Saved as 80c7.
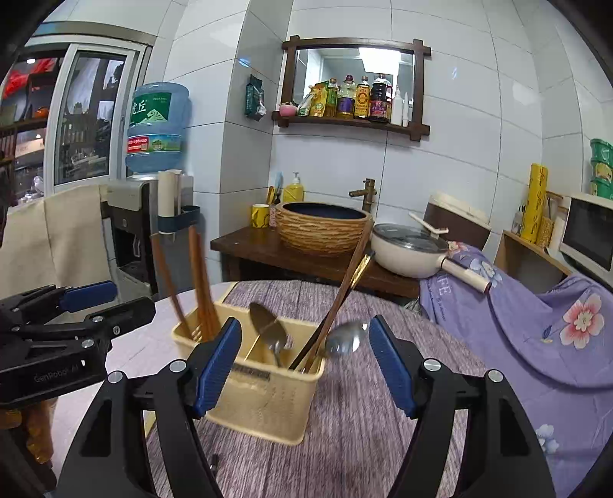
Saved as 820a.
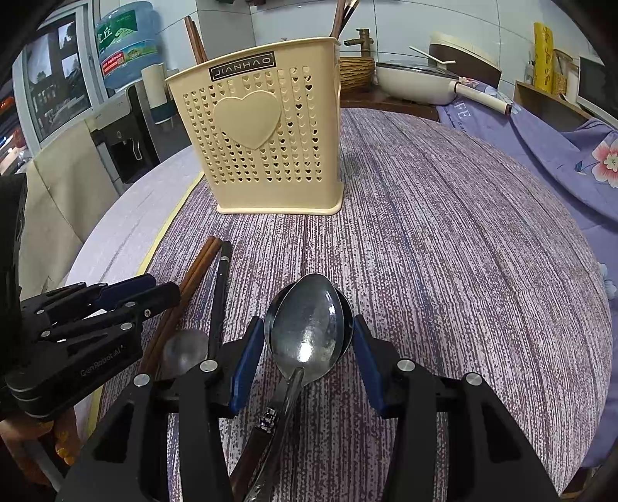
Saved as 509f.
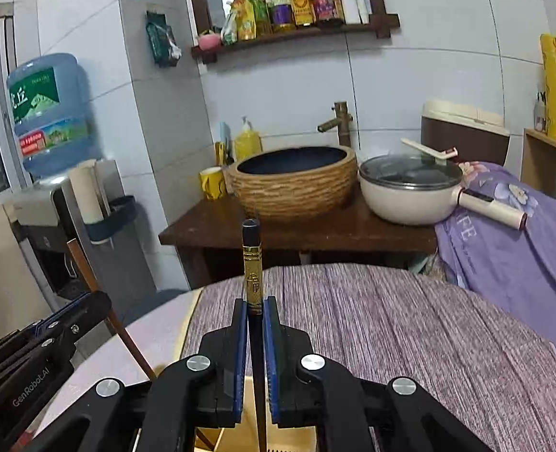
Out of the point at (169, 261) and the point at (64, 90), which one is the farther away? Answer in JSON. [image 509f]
{"value": "point at (169, 261)"}
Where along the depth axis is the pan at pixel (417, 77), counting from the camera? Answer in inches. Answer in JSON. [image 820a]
{"value_in": 18.5}
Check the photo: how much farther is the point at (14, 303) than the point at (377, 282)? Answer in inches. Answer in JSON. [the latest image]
{"value_in": 7.9}
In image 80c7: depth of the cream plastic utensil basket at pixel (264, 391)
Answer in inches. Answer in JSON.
{"value_in": 7.1}
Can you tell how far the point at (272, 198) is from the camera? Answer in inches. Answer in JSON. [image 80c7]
{"value_in": 46.2}
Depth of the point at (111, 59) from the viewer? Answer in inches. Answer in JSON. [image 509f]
{"value_in": 27.8}
